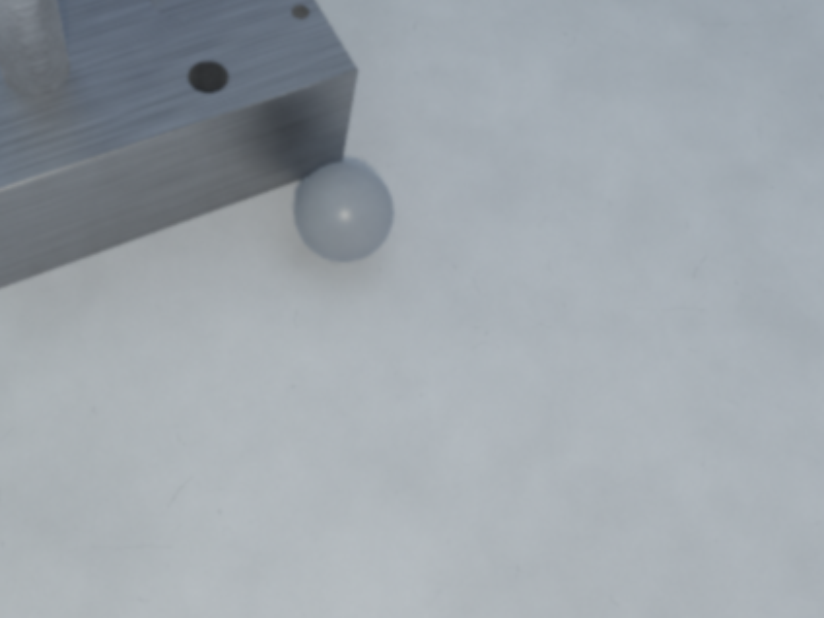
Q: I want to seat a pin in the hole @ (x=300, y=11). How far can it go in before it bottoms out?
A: 0.4 cm
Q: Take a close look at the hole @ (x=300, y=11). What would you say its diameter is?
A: 0.8 cm
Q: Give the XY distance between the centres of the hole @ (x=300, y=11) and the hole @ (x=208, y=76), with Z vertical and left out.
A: 5.2 cm
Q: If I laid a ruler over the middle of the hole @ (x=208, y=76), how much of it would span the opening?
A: 1.6 cm
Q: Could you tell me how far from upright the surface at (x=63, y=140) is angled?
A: 90 degrees
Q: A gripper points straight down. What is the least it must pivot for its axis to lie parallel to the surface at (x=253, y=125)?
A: 0 degrees
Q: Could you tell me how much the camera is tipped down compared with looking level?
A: 62 degrees
